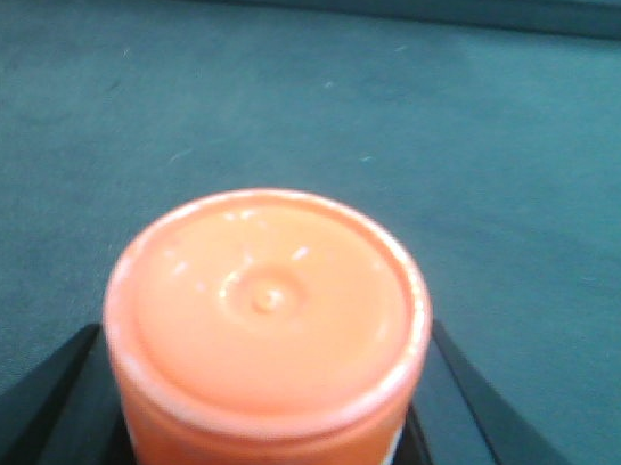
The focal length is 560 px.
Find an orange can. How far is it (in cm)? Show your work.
Position in the image: (268, 313)
Edges: (107, 343), (427, 343)
Apparent size = 427 − 107 = 320 px
Physical size ≈ 4.7 cm
Depth = focal length × physical size / apparent size = 560 × 4.7 / 320 = 8.2 cm
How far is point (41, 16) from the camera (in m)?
0.58
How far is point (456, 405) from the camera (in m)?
0.09
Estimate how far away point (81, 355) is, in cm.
9.8
